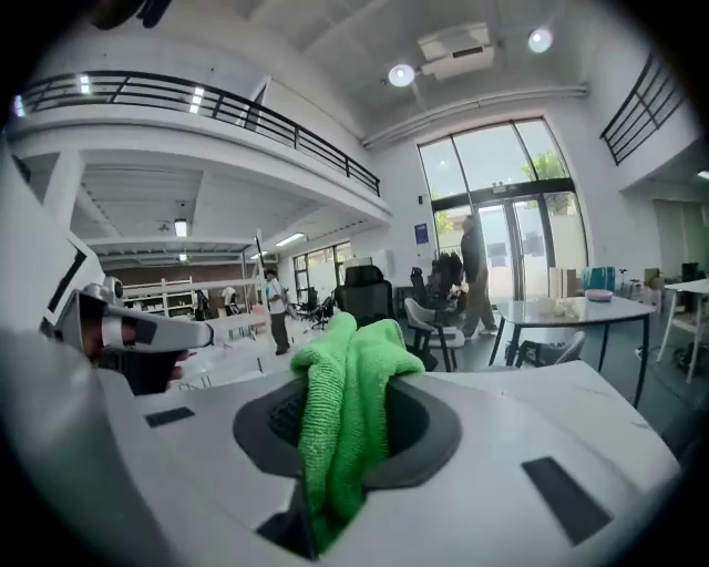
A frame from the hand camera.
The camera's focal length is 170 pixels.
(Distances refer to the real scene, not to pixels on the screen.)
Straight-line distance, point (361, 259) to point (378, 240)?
Approx. 678 millimetres
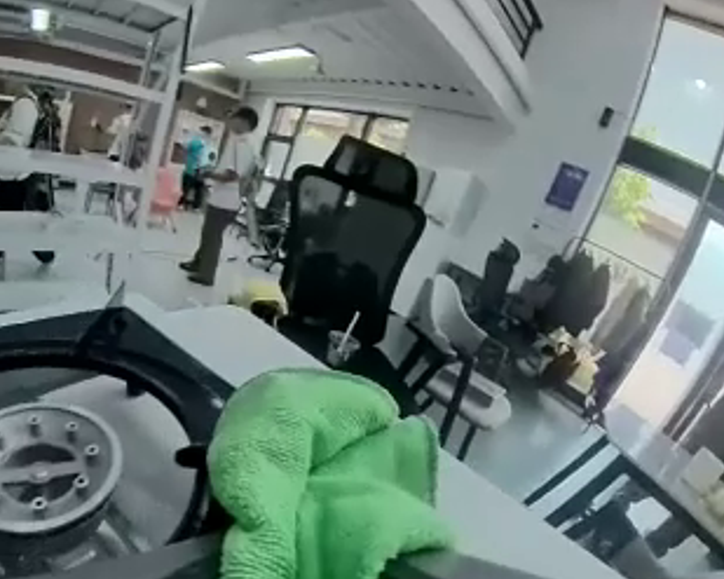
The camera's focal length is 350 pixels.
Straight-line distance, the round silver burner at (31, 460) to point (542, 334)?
Approx. 3638 millimetres
